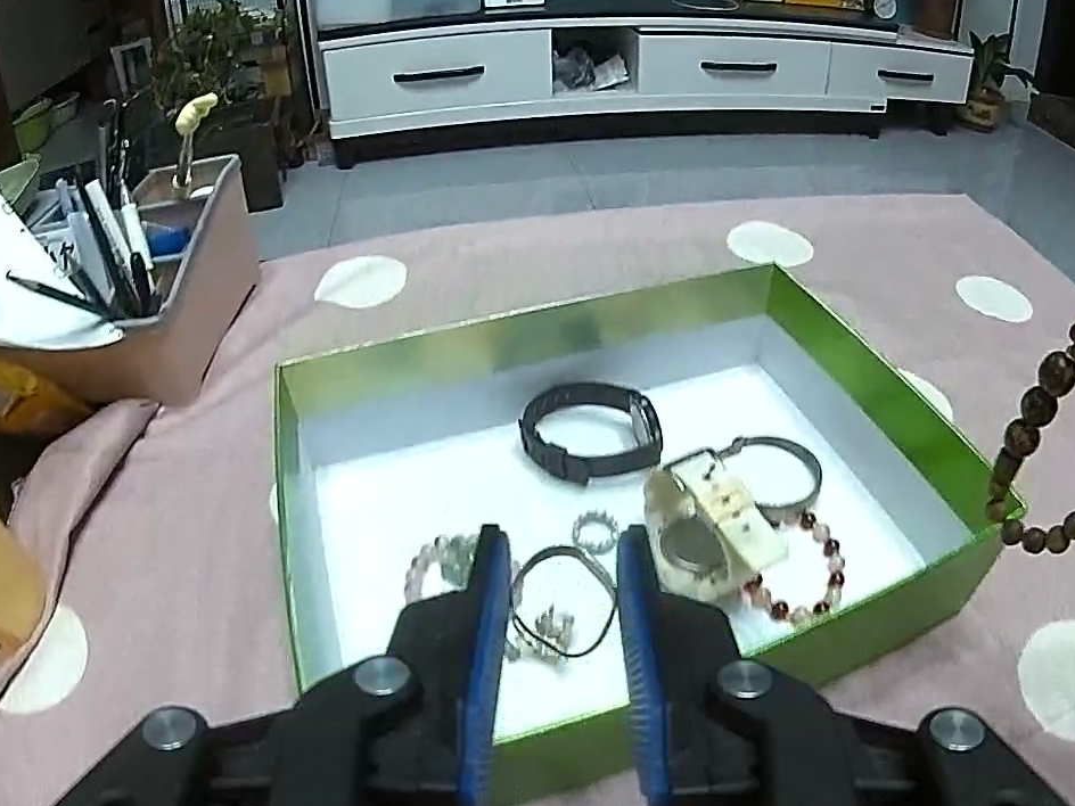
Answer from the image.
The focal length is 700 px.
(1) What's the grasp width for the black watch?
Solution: 0.069 m
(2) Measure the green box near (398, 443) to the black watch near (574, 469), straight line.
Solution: 0.095 m
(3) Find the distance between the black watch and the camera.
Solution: 0.341 m
